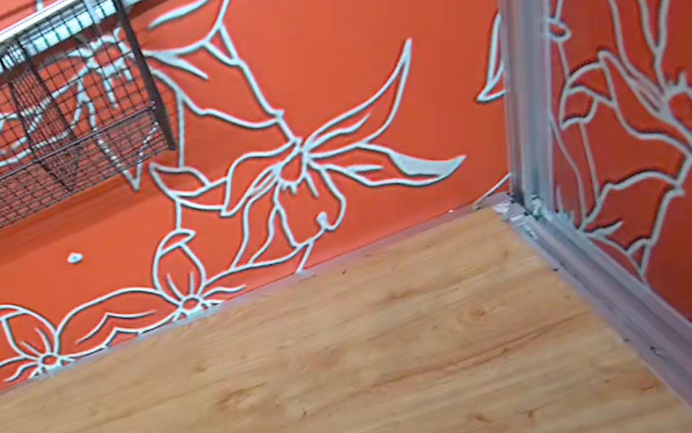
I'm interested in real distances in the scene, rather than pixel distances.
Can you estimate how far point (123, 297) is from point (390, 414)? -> 0.389 meters.
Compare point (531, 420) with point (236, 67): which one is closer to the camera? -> Point (531, 420).
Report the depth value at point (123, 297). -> 0.702 meters.
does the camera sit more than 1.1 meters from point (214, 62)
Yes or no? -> No.
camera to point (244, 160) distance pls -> 0.671 meters.
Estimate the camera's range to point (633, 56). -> 0.578 meters.
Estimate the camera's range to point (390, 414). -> 0.540 meters.
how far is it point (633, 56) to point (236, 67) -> 0.361 meters.
